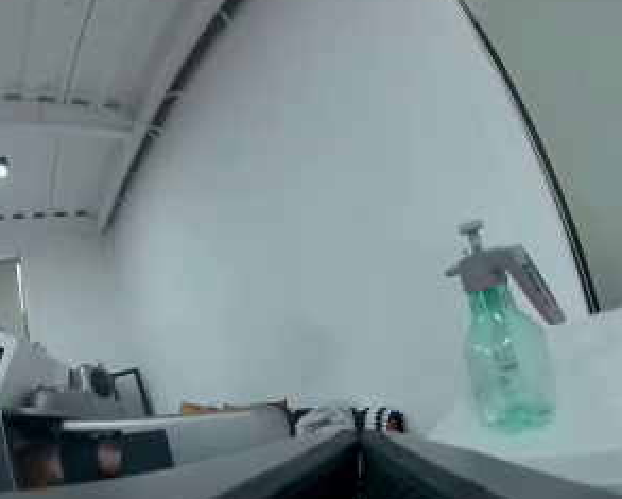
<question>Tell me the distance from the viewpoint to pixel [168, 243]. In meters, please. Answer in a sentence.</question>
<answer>Pixel [168, 243] sits 2.27 meters from the camera.</answer>
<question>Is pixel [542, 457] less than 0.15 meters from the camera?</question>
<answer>no</answer>
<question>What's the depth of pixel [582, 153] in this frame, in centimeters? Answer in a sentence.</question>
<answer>Pixel [582, 153] has a depth from the camera of 68 centimeters.</answer>
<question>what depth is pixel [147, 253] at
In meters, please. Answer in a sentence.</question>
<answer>Pixel [147, 253] lies at roughly 2.63 meters from the camera.</answer>
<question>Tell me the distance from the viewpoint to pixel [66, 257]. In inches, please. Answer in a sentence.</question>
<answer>From where the picture was taken, pixel [66, 257] is about 129 inches away.</answer>
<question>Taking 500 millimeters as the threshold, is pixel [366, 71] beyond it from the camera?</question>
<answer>yes</answer>
